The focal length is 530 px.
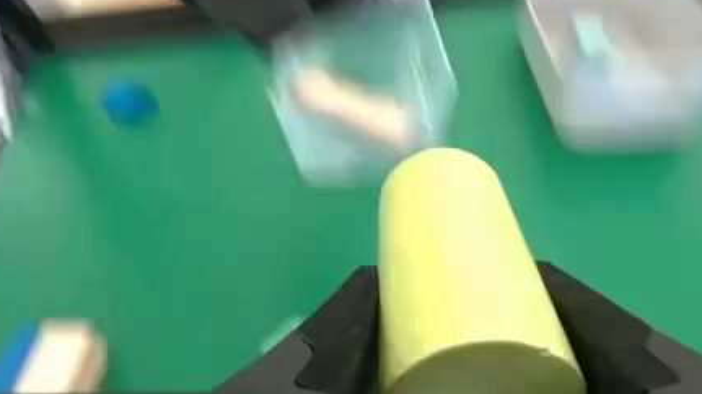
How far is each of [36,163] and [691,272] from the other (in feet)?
1.762

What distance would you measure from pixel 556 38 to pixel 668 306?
310 millimetres

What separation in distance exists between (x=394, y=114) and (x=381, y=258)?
0.368 m

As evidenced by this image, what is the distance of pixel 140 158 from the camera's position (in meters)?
0.474

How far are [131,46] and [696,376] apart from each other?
2.058 feet

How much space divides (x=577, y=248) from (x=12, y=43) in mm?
574

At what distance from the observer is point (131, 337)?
0.362 m

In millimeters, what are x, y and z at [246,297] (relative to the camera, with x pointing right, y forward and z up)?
(-71, 373, -70)

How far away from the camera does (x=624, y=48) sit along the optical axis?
511mm

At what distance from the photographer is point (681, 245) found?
36.3 cm

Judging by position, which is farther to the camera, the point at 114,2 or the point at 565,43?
the point at 114,2

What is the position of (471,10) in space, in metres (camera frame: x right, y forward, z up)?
(0.137, 0.582, 0.210)

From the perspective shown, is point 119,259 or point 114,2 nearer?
point 119,259

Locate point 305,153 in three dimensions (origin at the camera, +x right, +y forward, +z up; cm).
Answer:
(-3.4, 41.7, 3.4)

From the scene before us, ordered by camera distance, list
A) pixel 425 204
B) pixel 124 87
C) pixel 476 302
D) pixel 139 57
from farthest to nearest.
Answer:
pixel 139 57, pixel 124 87, pixel 425 204, pixel 476 302

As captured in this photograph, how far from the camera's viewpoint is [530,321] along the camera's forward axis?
7.2 centimetres

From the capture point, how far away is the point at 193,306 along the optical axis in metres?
0.373

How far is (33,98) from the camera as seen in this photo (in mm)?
545

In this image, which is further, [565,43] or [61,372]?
[565,43]

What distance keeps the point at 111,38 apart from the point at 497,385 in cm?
61.2

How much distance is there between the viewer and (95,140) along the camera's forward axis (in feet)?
1.624

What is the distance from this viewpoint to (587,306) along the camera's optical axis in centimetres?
7.9

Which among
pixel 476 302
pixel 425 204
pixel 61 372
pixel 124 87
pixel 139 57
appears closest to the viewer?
pixel 476 302
